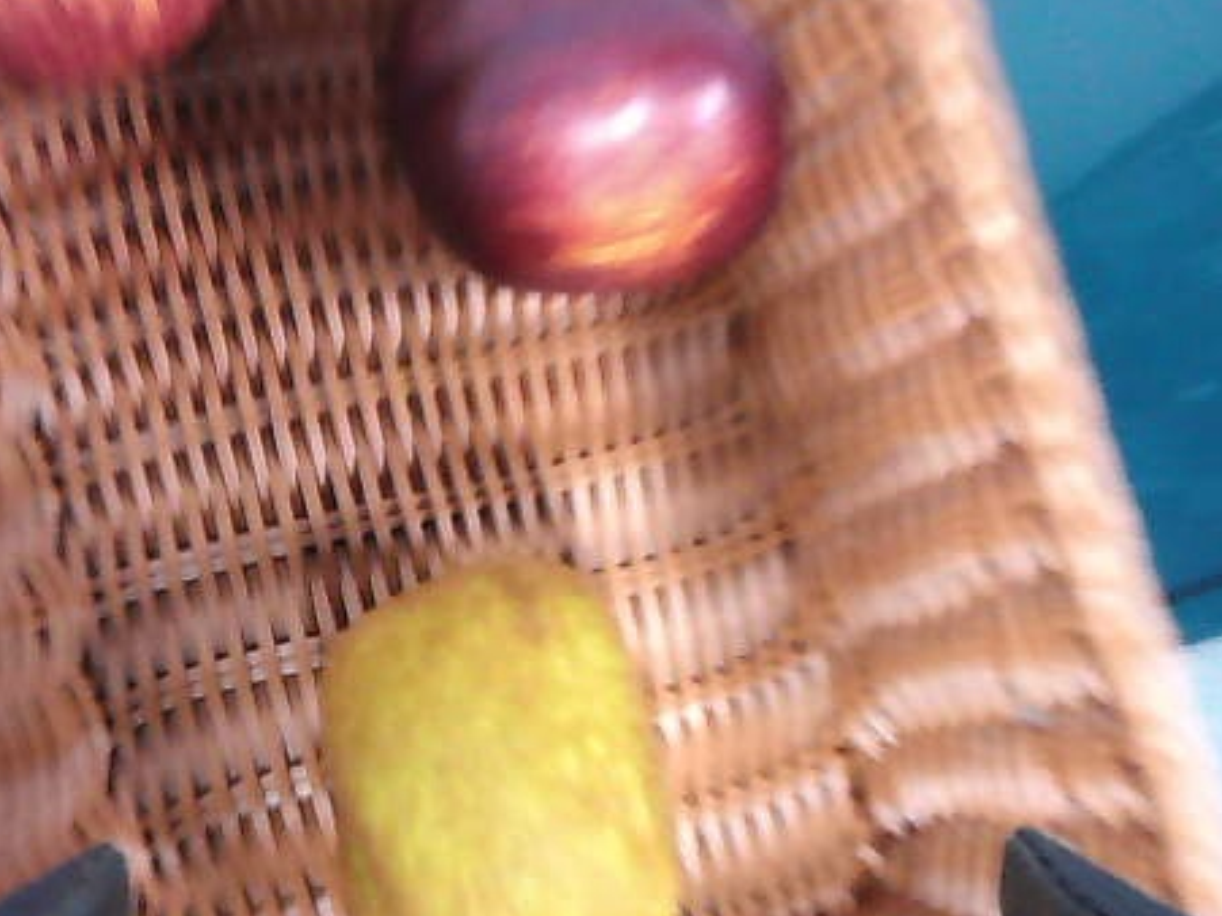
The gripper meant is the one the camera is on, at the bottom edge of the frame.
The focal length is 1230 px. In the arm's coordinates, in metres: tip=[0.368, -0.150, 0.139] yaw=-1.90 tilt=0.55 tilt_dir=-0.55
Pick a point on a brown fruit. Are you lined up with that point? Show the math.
Brown fruit: at (491, 787)
Where the gripper would land: (530, 852)
Offset right in the image: about -0.006 m
Offset up in the image: about 0.008 m
Image right, in the arm's axes = (cos(yaw), sin(yaw)) = (cos(-1.90), sin(-1.90)) = (-0.323, -0.946)
Image up, in the arm's axes = (-sin(yaw), cos(yaw)) = (0.946, -0.323)
Move = offset right * image right + offset up * image up = -0.006 * (-0.323, -0.946) + 0.008 * (0.946, -0.323) = (0.010, 0.003) m
New position = tip + move = (0.368, -0.150) + (0.010, 0.003) = (0.378, -0.147) m
Length of the move = sqrt(0.010^2 + 0.003^2) = 0.010 m
Lined up (within 0.02 m)? 0.010 < 0.02, so yes
